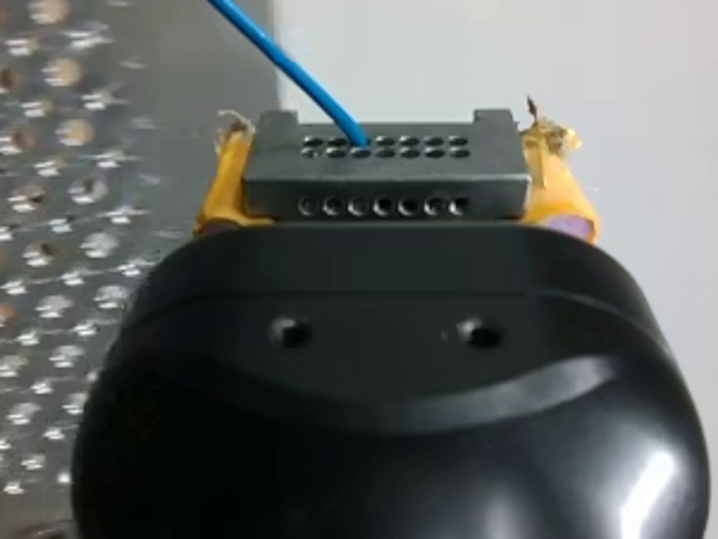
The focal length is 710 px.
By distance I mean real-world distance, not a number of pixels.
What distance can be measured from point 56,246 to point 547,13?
20.6 cm

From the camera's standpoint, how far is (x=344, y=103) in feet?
0.904

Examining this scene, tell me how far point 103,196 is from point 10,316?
57 millimetres

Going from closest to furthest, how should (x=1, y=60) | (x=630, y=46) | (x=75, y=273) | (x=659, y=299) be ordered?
(x=1, y=60)
(x=75, y=273)
(x=630, y=46)
(x=659, y=299)

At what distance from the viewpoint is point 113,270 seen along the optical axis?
0.876 feet

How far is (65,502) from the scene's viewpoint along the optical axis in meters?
0.289

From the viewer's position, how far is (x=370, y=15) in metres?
0.267

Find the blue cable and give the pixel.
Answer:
(285, 63)

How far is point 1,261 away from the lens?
10.18 inches

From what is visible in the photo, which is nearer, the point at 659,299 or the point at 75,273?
the point at 75,273

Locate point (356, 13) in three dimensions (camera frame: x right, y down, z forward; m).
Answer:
(-0.001, -0.095, 0.266)

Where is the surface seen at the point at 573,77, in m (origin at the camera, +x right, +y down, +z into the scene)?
(0.087, -0.078, 0.293)

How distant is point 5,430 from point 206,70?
15.7 centimetres

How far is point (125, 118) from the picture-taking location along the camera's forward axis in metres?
0.253

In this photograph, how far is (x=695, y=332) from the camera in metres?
0.354

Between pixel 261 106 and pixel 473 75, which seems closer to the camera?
pixel 261 106

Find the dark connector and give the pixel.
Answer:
(387,165)

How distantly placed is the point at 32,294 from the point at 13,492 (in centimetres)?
8.3

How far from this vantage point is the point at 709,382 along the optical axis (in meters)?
0.366
